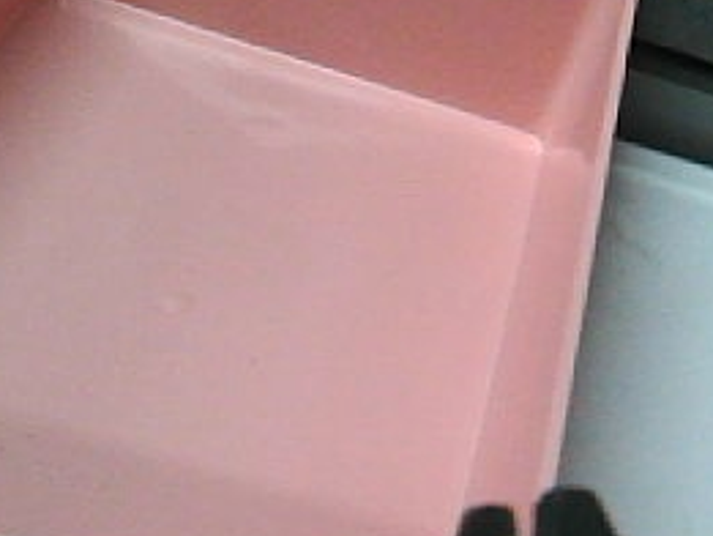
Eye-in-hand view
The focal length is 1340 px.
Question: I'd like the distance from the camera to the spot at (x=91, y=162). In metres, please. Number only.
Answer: 0.504

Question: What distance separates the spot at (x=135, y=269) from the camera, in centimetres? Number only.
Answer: 47.3

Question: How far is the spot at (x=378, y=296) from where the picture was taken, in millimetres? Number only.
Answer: 486

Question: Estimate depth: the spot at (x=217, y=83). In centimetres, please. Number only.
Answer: 55.0

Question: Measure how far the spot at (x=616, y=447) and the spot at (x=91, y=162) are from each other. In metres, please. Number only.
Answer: 0.215

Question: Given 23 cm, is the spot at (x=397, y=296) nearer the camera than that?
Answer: No.

